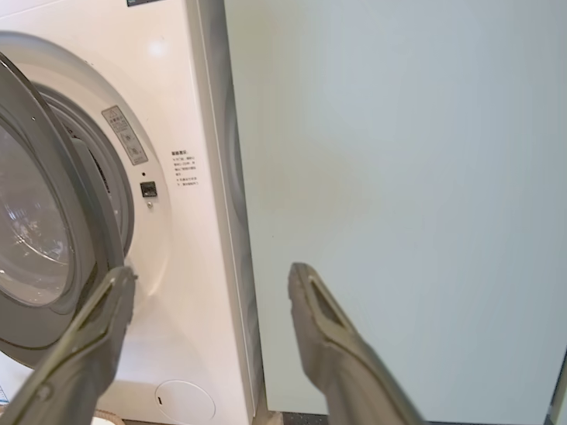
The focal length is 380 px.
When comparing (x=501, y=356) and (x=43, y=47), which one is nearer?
(x=43, y=47)

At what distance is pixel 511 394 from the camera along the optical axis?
1.963 ft

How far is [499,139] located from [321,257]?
242 mm

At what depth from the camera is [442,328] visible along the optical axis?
0.561m

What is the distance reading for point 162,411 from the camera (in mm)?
657

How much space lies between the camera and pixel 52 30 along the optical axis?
42.0cm

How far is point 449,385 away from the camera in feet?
1.961

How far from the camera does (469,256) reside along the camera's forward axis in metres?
0.520

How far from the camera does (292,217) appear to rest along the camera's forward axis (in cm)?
50.6

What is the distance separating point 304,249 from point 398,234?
0.118 meters

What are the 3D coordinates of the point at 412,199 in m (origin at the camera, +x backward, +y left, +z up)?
(-0.494, -0.154, 0.015)

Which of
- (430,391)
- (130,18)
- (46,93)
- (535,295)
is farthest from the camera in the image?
(430,391)

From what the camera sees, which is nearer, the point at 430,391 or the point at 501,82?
the point at 501,82

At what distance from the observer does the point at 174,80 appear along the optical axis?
43.7 cm

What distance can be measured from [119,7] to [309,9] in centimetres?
21.7

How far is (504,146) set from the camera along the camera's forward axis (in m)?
0.471

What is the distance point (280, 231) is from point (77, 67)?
13.45 inches

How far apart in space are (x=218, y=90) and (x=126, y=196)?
203 mm

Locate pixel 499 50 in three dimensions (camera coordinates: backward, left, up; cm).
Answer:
(-43.5, -22.2, 17.0)

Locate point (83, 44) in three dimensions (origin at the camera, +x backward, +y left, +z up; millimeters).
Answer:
(-425, 244, 209)

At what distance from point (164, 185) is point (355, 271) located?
0.933 ft

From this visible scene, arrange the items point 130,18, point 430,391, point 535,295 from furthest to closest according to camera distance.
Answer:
point 430,391
point 535,295
point 130,18

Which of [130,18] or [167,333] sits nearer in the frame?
[130,18]
